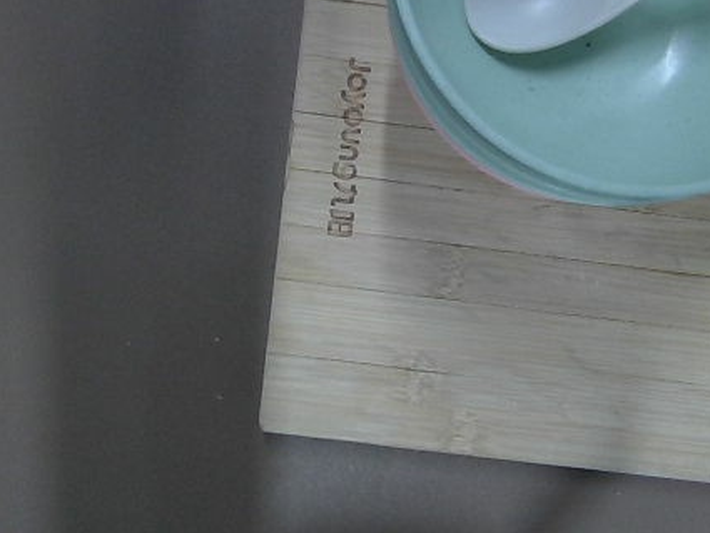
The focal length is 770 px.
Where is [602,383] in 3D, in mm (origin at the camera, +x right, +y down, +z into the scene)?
(101, 48, 312)

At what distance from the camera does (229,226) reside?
12.83 inches

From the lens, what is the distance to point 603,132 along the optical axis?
23.4 centimetres

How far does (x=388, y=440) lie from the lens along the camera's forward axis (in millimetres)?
319

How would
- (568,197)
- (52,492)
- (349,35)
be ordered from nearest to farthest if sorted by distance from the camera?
(568,197) < (349,35) < (52,492)

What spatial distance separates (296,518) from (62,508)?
101mm

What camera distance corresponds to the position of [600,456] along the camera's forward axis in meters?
0.316

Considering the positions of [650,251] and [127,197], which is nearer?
[650,251]

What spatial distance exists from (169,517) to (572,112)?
0.787 feet

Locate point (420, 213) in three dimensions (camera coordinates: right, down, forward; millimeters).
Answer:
(26, -21, 306)

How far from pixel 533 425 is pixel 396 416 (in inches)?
2.21

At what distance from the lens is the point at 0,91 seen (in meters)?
0.325

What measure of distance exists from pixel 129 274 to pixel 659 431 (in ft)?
0.752

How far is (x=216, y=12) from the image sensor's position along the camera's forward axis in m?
0.315

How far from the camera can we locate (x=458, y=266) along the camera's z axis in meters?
0.308

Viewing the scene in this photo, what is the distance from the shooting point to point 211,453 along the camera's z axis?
339 mm

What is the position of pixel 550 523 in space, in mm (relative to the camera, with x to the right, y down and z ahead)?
(85, 111, 334)

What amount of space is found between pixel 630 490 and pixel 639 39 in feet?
0.633

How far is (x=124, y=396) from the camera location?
33.8cm

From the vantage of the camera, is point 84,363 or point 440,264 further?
point 84,363

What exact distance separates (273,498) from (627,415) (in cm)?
15.4

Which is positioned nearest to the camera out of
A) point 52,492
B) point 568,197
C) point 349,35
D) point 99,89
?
point 568,197

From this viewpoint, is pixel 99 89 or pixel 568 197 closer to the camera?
pixel 568 197
